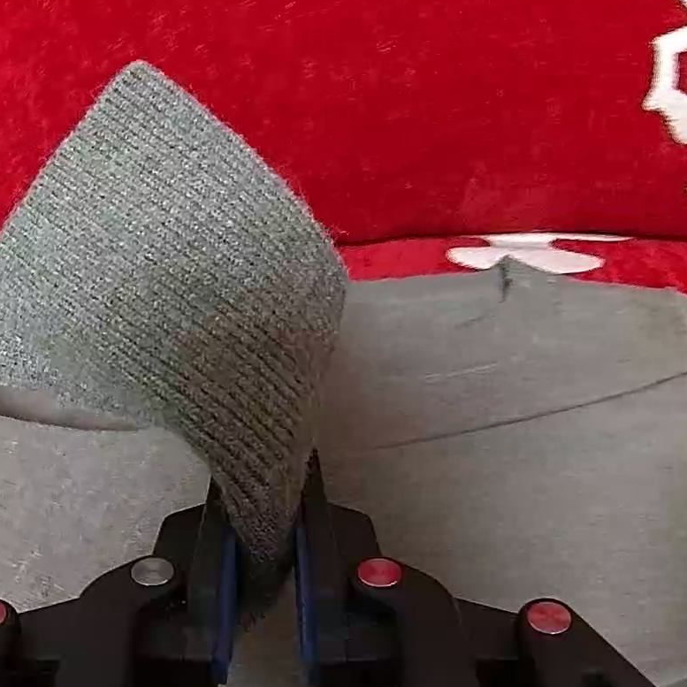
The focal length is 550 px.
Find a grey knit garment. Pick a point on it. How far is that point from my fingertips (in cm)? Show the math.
Where the fingertips would meet: pixel (267, 468), depth ≈ 13.1 cm
Grey knit garment: pixel (157, 282), depth ≈ 9.6 cm
Forward = object depth - fingertip depth = 9.6 - 13.1 = -3.5 cm
Right of the fingertips ≈ -2.0 cm
Down from the fingertips ≈ -4.3 cm
Total distance = sqrt(forward^2 + right^2 + down^2) = sqrt((-3.5)^2 + (-2.0)^2 + (-4.3)^2) = 5.9 cm
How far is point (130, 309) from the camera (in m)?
0.096
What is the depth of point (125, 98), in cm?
9.9
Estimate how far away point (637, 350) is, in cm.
23.5
